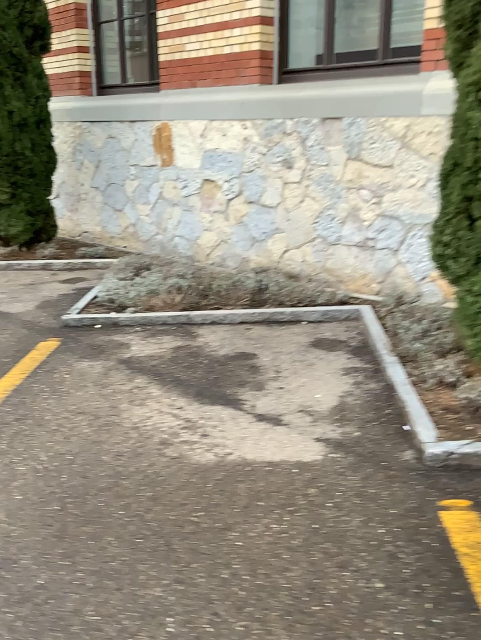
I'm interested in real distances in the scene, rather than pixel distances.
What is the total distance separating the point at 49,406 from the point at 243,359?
4.16 feet

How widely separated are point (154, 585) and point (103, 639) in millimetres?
271

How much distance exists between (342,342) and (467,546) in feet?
7.48

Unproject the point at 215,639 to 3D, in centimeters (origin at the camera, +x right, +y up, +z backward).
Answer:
(-7, -93, -194)

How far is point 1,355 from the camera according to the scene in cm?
454

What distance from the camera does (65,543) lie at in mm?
2420

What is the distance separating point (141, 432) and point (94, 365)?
3.61 ft

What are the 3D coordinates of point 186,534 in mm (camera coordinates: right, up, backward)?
(-198, -786, -2459)

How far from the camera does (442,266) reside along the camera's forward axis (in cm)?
328

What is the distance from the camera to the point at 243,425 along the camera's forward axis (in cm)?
335

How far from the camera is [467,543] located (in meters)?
2.33

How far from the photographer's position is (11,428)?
341 centimetres

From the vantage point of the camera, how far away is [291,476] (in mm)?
2846

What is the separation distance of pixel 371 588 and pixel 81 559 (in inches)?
38.9

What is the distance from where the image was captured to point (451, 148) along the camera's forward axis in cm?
310

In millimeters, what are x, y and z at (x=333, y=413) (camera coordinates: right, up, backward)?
(474, -475, -3441)

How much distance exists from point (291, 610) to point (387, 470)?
0.97 meters

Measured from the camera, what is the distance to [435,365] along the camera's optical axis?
3.57m
